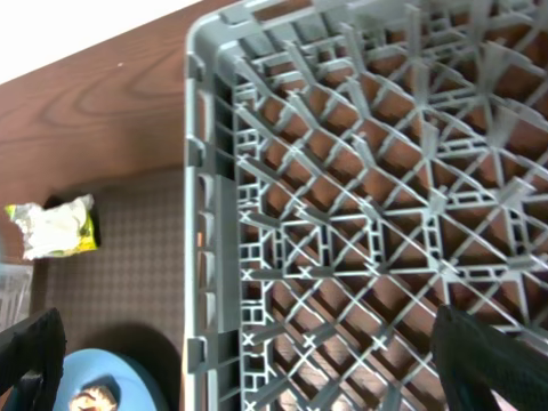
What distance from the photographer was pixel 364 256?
0.360 metres

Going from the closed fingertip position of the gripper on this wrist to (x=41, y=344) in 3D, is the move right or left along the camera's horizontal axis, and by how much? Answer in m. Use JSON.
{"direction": "left", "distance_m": 0.046}

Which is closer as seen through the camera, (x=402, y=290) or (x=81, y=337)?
(x=402, y=290)

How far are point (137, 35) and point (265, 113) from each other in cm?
27.5

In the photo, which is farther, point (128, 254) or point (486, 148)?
point (128, 254)

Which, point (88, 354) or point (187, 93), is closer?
point (187, 93)

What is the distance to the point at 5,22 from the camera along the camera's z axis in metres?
0.526

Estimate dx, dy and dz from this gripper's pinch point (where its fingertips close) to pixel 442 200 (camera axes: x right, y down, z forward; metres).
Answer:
(0.134, -0.038, 0.195)

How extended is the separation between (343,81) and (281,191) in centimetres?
13.8

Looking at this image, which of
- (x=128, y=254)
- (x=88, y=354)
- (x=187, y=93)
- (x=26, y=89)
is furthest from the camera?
(x=26, y=89)

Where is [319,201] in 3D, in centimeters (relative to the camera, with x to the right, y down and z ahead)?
(4.7, -0.4, 39.7)

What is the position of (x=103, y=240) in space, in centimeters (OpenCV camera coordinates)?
(-24.0, 4.9, 50.5)

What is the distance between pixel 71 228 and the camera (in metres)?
0.499

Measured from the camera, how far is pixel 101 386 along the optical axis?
451mm

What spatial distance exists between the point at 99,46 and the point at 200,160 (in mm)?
365

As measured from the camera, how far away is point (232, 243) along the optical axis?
1.313ft

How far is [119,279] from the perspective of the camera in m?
0.483

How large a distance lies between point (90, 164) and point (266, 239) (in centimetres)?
32.0

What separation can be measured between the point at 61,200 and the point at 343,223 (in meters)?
0.434

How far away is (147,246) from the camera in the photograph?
475mm

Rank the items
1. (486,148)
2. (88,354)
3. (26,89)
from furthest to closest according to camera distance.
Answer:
(26,89), (88,354), (486,148)

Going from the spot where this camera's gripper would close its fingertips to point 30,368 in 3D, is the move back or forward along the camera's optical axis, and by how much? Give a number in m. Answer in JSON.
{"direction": "back", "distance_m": 0.019}

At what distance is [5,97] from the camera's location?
66.4cm

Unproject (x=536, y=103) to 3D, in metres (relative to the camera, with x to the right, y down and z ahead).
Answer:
(0.228, -0.089, 0.336)

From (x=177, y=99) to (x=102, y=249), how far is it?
233mm

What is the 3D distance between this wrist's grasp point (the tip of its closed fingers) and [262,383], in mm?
325

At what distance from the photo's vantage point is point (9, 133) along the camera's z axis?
0.639 meters
